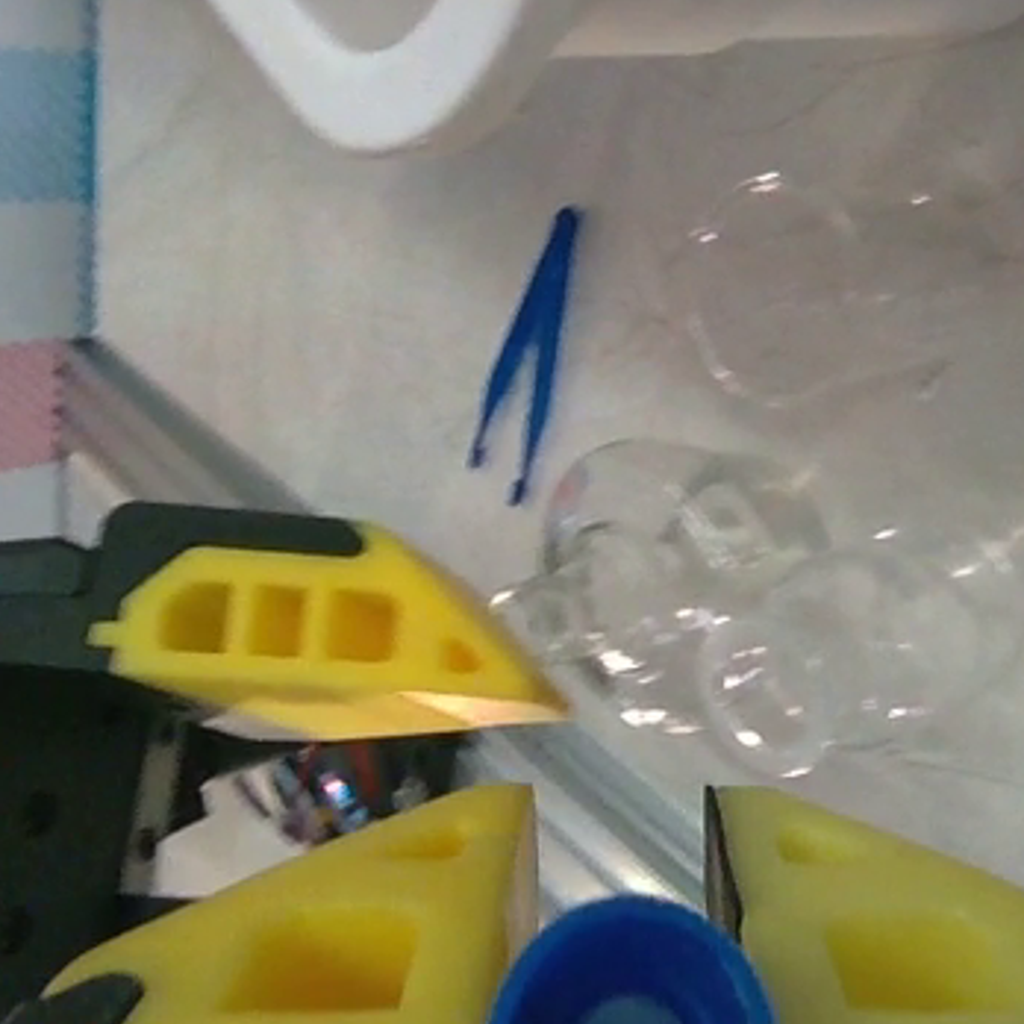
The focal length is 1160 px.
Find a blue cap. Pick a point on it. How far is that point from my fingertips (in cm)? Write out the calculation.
Where the fingertips would meet: pixel (619, 849), depth ≈ 9.3 cm
Blue cap: pixel (631, 1010), depth ≈ 6.3 cm
Forward = object depth − fingertip depth = 6.3 − 9.3 = -3.0 cm
Right of the fingertips ≈ 0.0 cm
Down from the fingertips ≈ -0.2 cm
Total distance = √(forward² + right² + down²) = √((-3.0)² + 0.0² + (-0.2)²) = 3.0 cm
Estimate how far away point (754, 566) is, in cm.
33.9
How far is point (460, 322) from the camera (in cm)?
42.2
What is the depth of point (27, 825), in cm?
17.1
